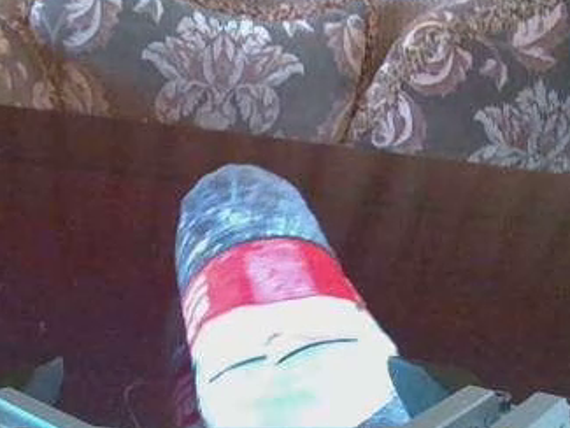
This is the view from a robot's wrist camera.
Query: Kindly provide the distance between the spot at <216, 32> and the spot at <142, 358>. Use m.
Result: 1.15
Query: Compute the depth of the spot at <95, 262> in camera coordinates. Use m.
Result: 0.33
Query: What's the camera depth reading for the spot at <456, 34>? Use m.
Result: 1.38
